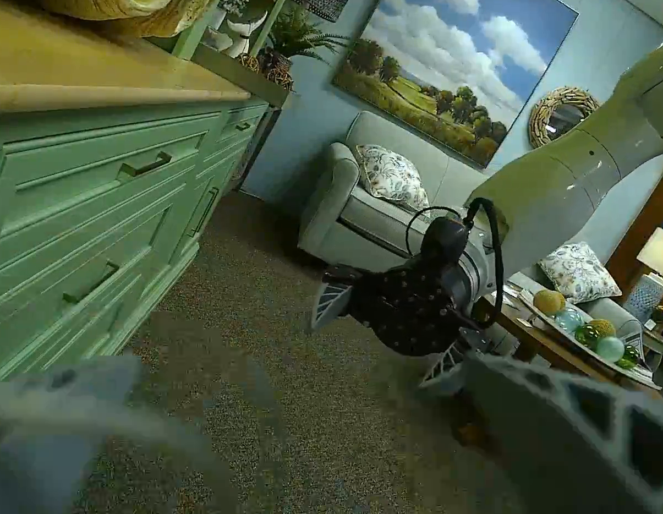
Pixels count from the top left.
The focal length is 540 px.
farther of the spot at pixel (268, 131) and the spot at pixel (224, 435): the spot at pixel (268, 131)
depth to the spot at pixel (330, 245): 2.83 m
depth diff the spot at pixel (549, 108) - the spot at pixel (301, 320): 1.39 m
